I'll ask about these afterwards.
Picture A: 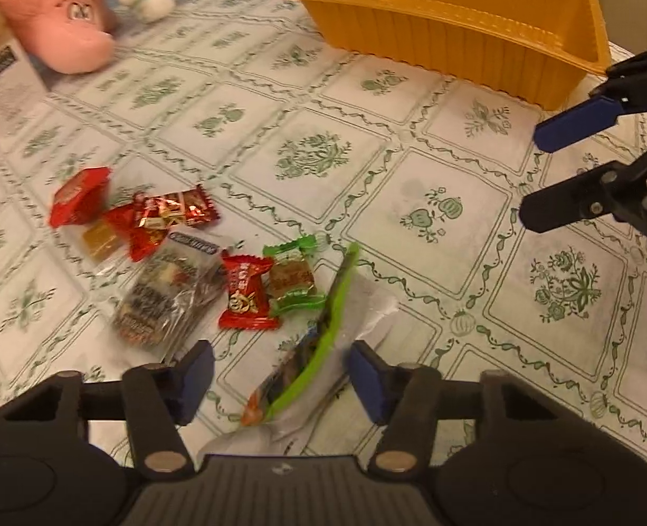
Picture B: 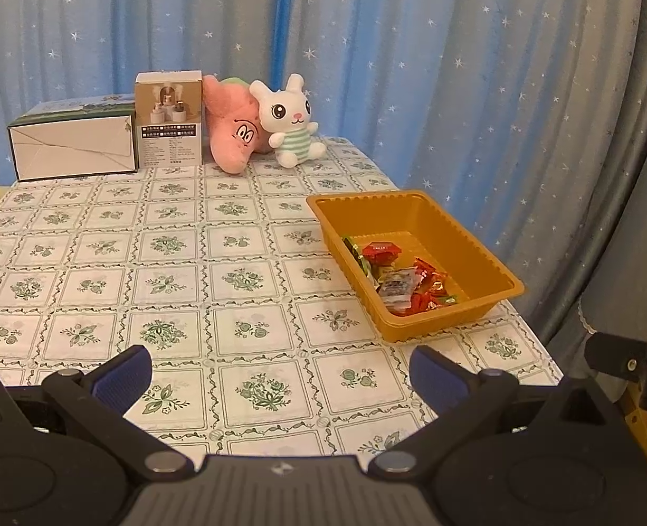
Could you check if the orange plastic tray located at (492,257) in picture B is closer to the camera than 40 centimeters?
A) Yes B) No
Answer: B
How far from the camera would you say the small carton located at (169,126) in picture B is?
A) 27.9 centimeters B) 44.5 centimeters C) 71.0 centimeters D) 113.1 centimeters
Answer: C
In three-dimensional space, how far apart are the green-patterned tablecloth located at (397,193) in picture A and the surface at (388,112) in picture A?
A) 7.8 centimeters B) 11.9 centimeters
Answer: A
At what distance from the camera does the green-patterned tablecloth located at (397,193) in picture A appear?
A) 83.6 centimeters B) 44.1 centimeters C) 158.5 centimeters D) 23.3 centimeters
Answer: D
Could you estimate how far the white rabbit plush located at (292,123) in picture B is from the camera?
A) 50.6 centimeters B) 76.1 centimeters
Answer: B
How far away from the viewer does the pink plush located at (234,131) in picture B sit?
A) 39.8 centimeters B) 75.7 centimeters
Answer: B
